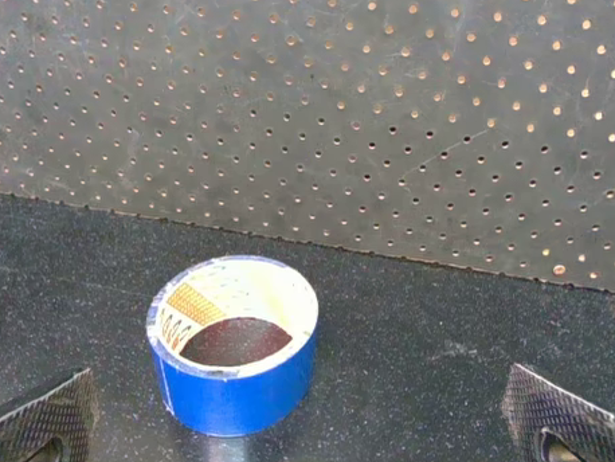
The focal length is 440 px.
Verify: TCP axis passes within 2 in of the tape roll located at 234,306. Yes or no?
no
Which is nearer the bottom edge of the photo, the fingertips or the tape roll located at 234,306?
the fingertips
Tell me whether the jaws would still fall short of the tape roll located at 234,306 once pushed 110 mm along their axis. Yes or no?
yes
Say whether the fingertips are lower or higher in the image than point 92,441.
higher
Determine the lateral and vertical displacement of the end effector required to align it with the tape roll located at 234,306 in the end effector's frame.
left 1.9 in, down 3.9 in
